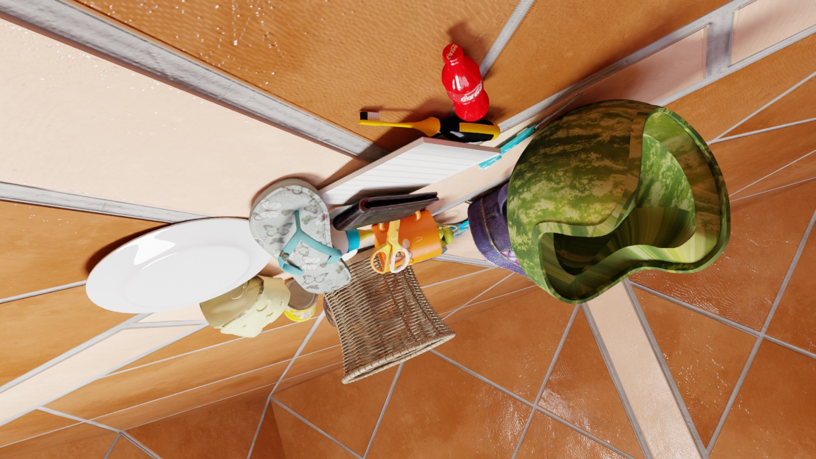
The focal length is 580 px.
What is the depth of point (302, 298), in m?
1.085
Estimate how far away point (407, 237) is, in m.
0.897
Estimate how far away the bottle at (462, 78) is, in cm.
54.9
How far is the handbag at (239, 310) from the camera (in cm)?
97.5
